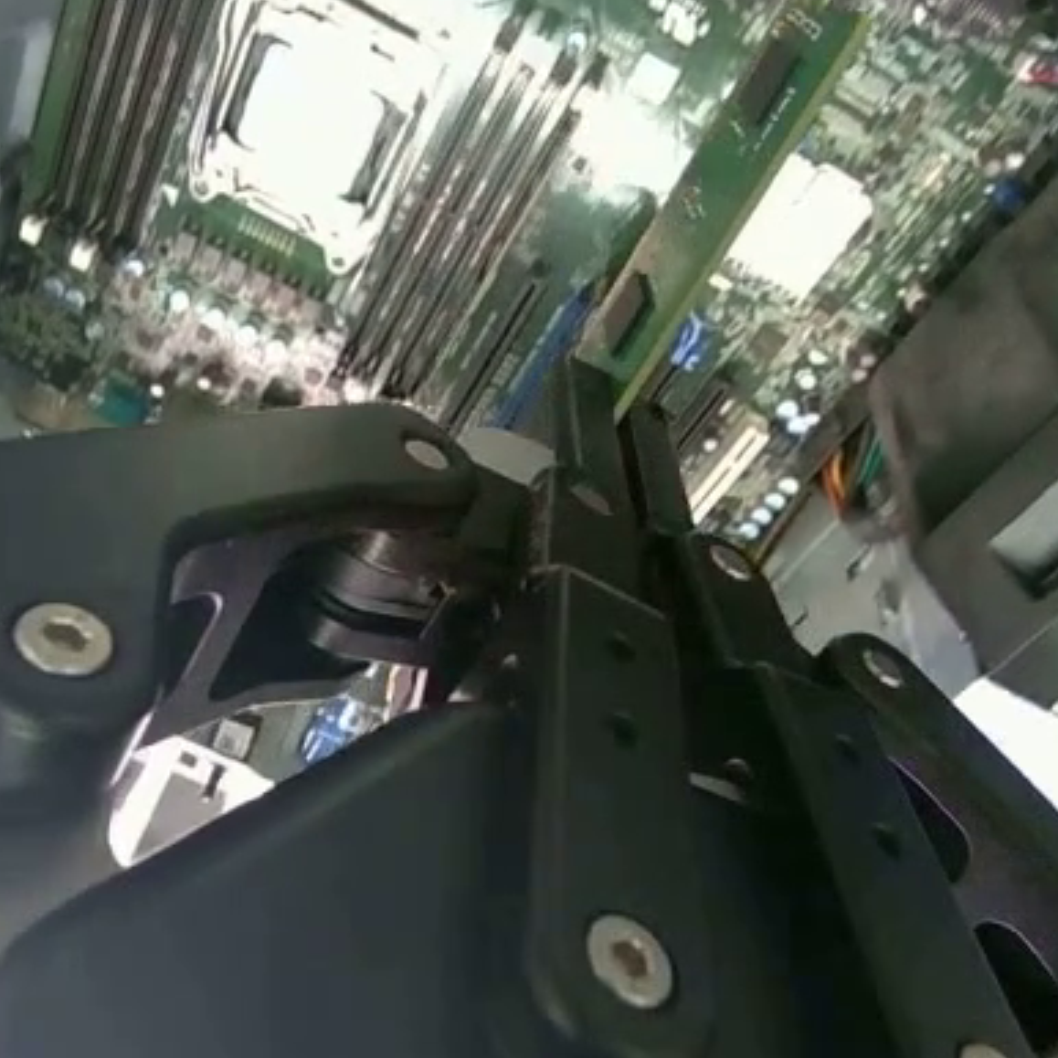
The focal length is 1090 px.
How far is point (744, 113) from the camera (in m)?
0.16
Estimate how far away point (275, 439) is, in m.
0.10
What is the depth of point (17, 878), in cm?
6.7
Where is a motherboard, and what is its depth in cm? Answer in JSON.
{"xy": [420, 116], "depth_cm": 37.1}
